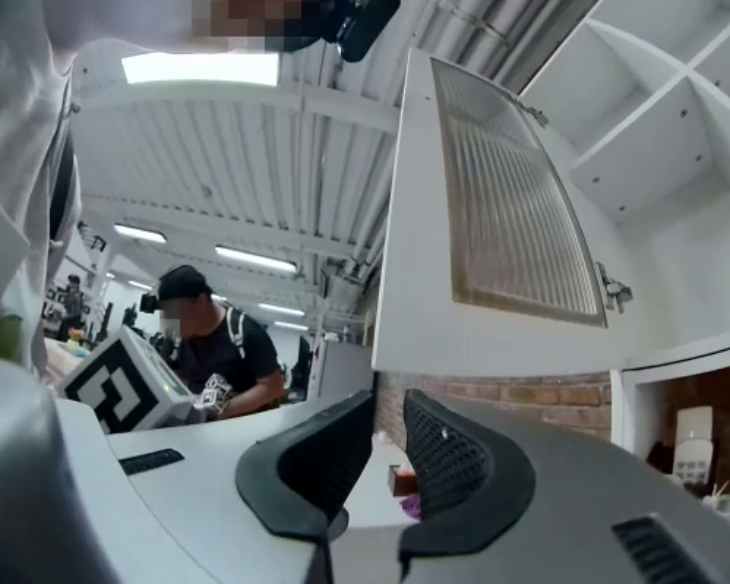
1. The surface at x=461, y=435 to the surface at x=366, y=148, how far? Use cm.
Taking depth into account, the surface at x=461, y=435 and the surface at x=366, y=148 are 199 cm apart.
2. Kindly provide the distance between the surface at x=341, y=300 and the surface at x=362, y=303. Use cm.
Between the surface at x=341, y=300 and the surface at x=362, y=303, the distance is 44 cm.
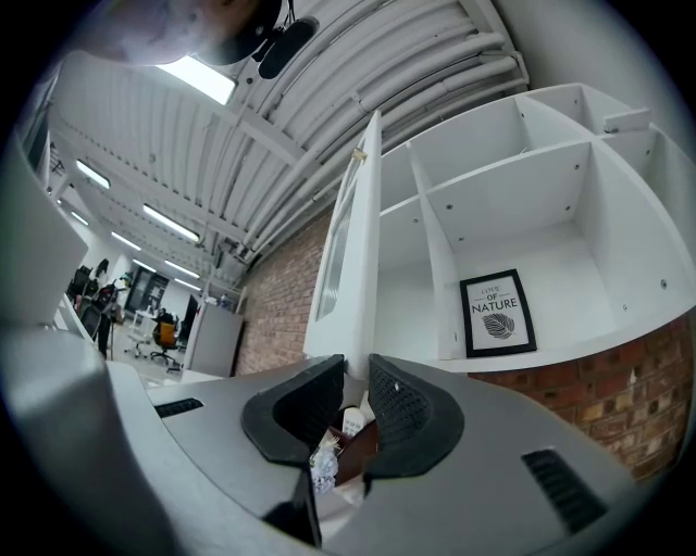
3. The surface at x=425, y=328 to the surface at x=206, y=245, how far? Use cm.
Taking depth into account, the surface at x=425, y=328 and the surface at x=206, y=245 are 435 cm apart.
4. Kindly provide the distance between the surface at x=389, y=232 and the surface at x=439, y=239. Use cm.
Between the surface at x=389, y=232 and the surface at x=439, y=239, the distance is 14 cm.
